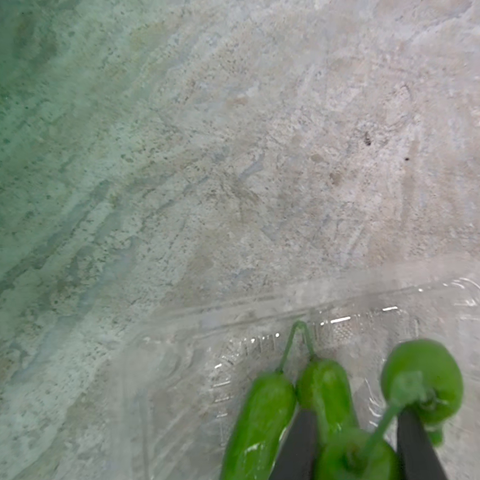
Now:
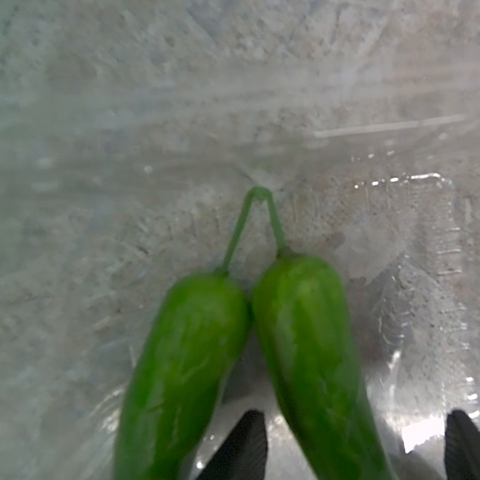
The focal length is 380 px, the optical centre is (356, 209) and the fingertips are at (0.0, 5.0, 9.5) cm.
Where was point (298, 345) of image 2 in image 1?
[325, 408]
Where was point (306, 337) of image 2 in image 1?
[329, 404]
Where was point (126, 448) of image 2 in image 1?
out of view
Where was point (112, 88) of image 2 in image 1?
[220, 271]
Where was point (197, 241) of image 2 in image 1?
[261, 355]
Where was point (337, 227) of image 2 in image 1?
[341, 342]
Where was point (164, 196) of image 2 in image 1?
[245, 330]
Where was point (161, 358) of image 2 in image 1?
[251, 419]
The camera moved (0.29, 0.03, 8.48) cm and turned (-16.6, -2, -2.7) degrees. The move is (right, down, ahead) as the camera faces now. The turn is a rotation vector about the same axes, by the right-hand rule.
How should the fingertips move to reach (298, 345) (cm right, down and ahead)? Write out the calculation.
Match in image 1: (325, 408)
Lens distortion: small, but non-square pixels can throw off triangulation
Estimated depth ≈ 8.2 cm
Right of the camera ≈ -1.3 cm
Down from the camera ≈ 2.8 cm
Offset = (right, down, depth) - fingertips = (-1.3, 2.8, 8.2) - (0.0, 5.0, 9.5) = (-1.3, -2.2, -1.3) cm
Between the fingers? no
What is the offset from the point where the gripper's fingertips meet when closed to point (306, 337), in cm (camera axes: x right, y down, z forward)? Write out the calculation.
Match in image 1: (329, 404)
Lens distortion: small, but non-square pixels can throw off triangulation
Estimated depth ≈ 8.3 cm
Right of the camera ≈ -1.1 cm
Down from the camera ≈ 2.6 cm
Offset = (right, down, depth) - fingertips = (-1.1, 2.6, 8.3) - (0.0, 5.0, 9.5) = (-1.1, -2.4, -1.2) cm
Between the fingers? no
